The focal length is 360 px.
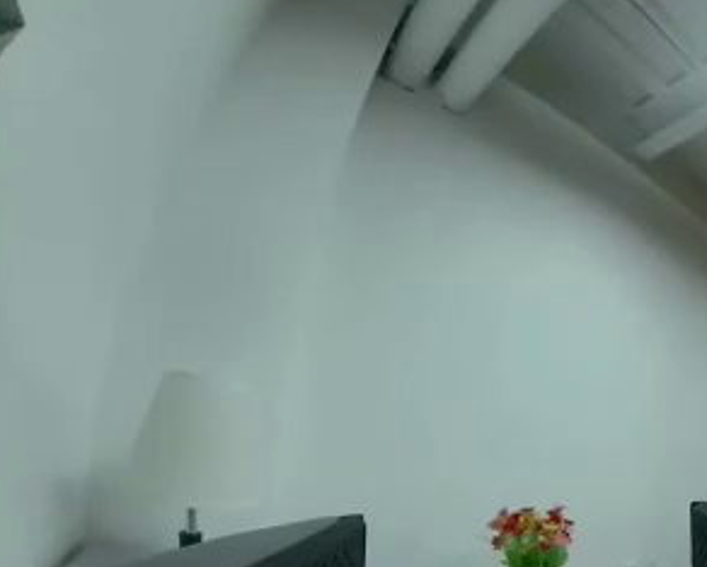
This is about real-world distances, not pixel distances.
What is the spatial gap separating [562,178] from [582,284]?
1.833 ft

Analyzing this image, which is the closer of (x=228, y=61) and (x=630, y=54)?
(x=228, y=61)

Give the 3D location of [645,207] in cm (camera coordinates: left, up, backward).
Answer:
(-163.2, 51.4, -164.9)

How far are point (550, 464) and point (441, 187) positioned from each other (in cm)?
116.1

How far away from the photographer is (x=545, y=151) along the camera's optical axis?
5.165ft

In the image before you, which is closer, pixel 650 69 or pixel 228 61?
pixel 228 61

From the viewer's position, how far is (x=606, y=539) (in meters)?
1.057

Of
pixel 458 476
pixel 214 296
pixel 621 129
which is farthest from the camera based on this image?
pixel 621 129

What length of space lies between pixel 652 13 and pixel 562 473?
2.202 m

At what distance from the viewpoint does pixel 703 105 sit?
46.19 inches

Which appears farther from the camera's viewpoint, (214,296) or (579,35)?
(579,35)

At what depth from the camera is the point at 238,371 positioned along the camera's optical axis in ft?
2.823

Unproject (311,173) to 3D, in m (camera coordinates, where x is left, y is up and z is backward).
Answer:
(0.124, 0.299, -1.057)

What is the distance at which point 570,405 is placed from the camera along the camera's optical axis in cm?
121.3

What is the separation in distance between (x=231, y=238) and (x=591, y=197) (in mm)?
1612

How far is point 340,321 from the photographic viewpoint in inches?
45.89

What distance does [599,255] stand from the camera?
4.784 feet

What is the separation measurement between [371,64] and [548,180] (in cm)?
93.2

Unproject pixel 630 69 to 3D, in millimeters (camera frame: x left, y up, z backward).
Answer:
(-1354, 1260, -1462)

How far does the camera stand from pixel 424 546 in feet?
3.230

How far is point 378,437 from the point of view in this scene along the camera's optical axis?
3.536ft

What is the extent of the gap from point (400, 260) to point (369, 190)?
0.274m

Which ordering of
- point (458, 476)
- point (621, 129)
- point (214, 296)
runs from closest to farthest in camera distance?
point (214, 296), point (458, 476), point (621, 129)
